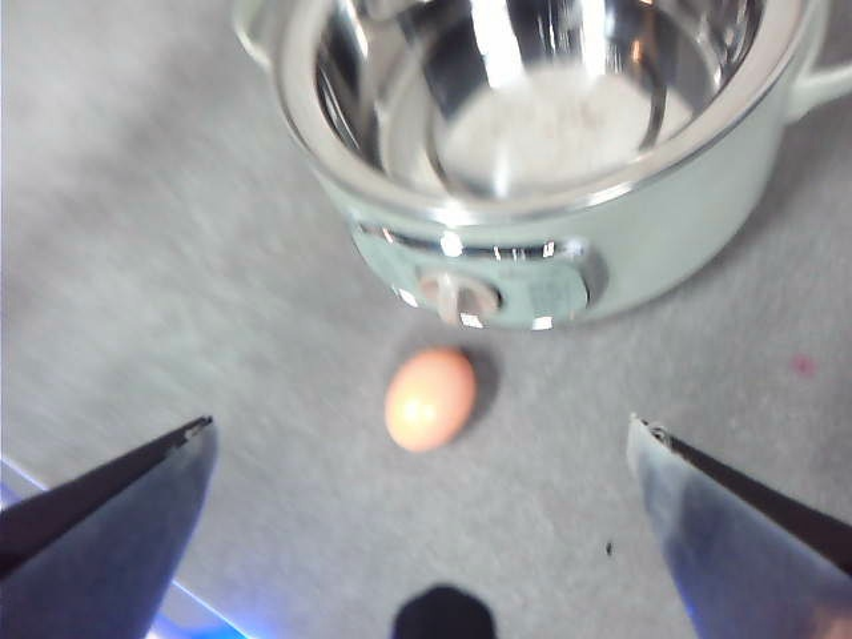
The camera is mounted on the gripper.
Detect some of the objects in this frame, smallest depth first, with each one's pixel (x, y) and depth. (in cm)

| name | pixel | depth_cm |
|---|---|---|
| brown egg | [429, 401] | 30.9 |
| light green electric pot | [529, 164] | 35.8 |

